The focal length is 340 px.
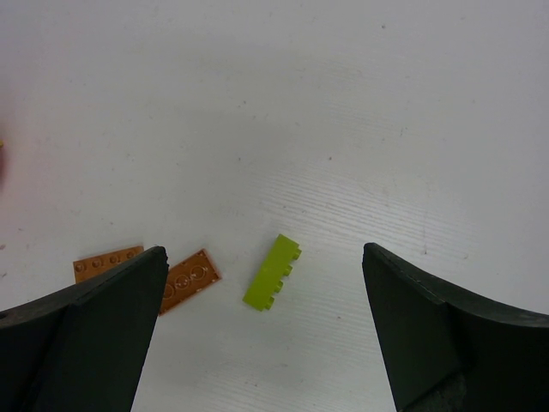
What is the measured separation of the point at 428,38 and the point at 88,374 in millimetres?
394

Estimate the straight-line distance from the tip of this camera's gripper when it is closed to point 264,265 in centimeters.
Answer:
13.6

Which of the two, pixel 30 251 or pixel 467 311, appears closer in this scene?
pixel 467 311

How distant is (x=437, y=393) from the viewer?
81mm

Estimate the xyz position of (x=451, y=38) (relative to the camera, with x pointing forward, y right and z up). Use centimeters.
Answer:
(34.3, 18.0, 17.4)

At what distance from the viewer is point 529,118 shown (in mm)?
328

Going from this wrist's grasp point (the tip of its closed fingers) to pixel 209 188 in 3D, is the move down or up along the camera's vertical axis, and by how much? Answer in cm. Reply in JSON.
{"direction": "up", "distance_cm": 3.8}

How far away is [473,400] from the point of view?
0.070m

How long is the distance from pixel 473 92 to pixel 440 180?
0.099 meters

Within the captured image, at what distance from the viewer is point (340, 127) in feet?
1.086

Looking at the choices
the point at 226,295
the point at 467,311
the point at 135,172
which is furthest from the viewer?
the point at 135,172

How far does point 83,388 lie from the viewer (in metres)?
0.085

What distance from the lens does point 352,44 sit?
1.130 feet

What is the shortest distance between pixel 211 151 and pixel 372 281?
23.6 centimetres

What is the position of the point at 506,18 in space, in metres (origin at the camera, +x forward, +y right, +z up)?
(0.345, 0.237, 0.196)

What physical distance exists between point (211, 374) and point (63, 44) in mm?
364

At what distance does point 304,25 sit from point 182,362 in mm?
349

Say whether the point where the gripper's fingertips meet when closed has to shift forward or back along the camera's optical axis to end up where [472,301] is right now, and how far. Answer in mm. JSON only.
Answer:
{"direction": "back", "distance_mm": 67}

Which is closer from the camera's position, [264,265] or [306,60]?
[264,265]

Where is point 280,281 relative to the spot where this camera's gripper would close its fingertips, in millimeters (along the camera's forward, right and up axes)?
(137, 8, -43)

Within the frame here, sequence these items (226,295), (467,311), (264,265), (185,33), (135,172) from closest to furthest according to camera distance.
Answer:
(467,311)
(264,265)
(226,295)
(135,172)
(185,33)

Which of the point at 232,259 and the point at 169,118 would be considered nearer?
the point at 232,259

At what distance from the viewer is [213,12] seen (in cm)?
35.4

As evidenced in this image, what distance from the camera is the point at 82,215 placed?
0.323 metres

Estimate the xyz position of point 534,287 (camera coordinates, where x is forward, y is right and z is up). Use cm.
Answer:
(30.2, 23.3, -7.2)

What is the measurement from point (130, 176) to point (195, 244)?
0.304ft

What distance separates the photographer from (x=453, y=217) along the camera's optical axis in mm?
314
